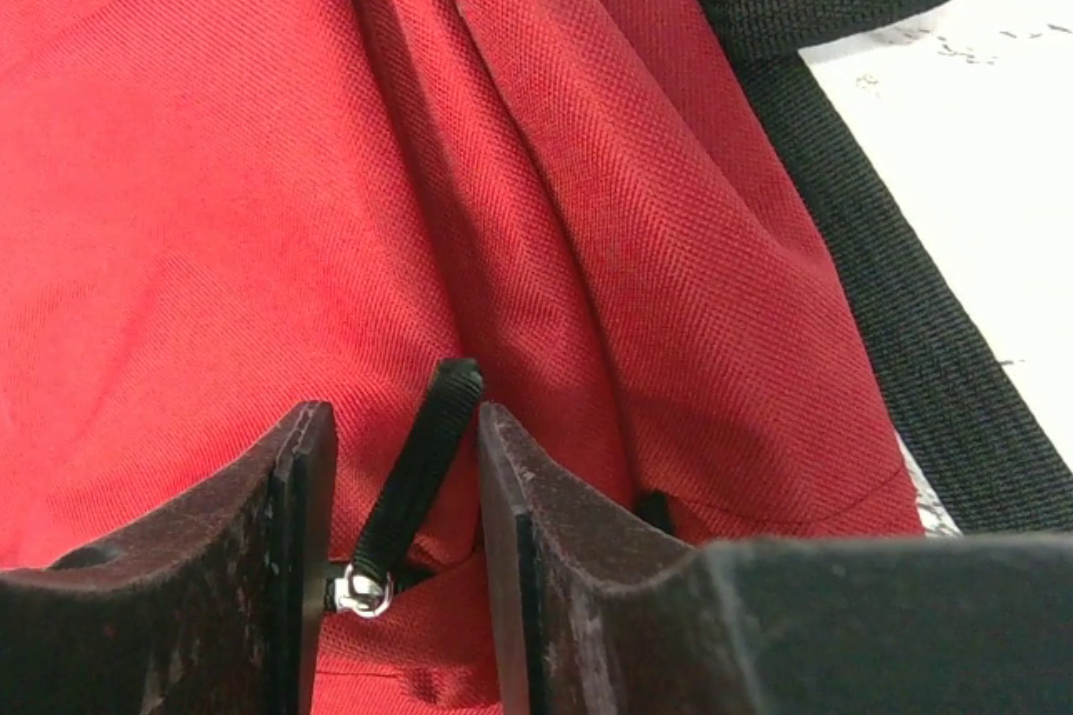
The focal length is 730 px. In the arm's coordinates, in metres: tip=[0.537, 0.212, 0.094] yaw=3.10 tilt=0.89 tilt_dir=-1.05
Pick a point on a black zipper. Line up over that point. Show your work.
Black zipper: at (375, 575)
Spot straight below the gripper: (406, 413)
Error right in the picture ≈ 0.002 m
Error up in the picture ≈ -0.029 m
Picture right, in the arm's axes = (cos(yaw), sin(yaw)) = (cos(3.10), sin(3.10)) = (-0.999, 0.042)
Picture up, in the arm's axes = (-sin(yaw), cos(yaw)) = (-0.042, -0.999)
Move = error right × picture right + error up × picture up = 0.002 × (-0.999, 0.042) + (-0.029) × (-0.042, -0.999) = (-0.001, 0.029) m
Goal = tip + move = (0.537, 0.212) + (-0.001, 0.029) = (0.536, 0.241) m
Distance to move = √((-0.001)² + 0.029²) = 0.029 m
Lined up before moving (within 0.02 m)? 0.029 ≥ 0.02, so no
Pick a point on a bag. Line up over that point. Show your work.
Bag: at (295, 159)
Spot straight below the gripper: (406, 413)
Error right in the picture ≈ -0.029 m
Error up in the picture ≈ 0.053 m
Picture right, in the arm's axes = (cos(yaw), sin(yaw)) = (cos(3.10), sin(3.10)) = (-0.999, 0.042)
Picture up, in the arm's axes = (-sin(yaw), cos(yaw)) = (-0.042, -0.999)
Move = error right × picture right + error up × picture up = -0.029 × (-0.999, 0.042) + 0.053 × (-0.042, -0.999) = (0.027, -0.054) m
Goal = tip + move = (0.537, 0.212) + (0.027, -0.054) = (0.564, 0.158) m
Distance to move = √(0.027² + (-0.054)²) = 0.060 m
Lined up before moving (within 0.02 m)? 0.060 ≥ 0.02, so no
